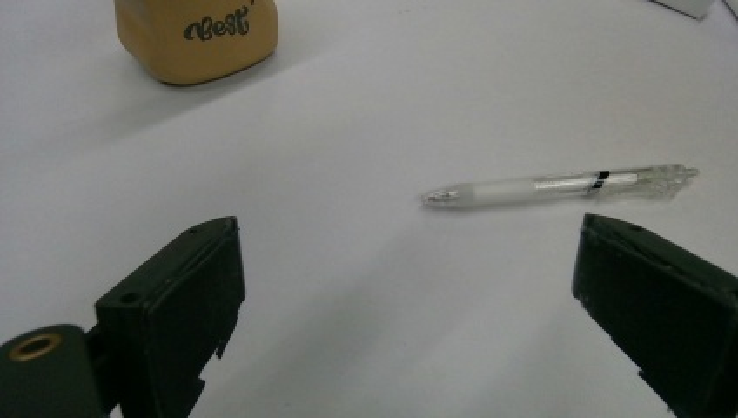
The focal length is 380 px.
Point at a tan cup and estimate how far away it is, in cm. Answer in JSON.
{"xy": [195, 39], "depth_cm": 18.9}
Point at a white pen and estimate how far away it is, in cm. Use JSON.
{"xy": [650, 182], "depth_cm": 20.1}
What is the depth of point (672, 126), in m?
0.227
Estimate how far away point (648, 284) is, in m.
0.071
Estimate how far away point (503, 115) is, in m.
0.221
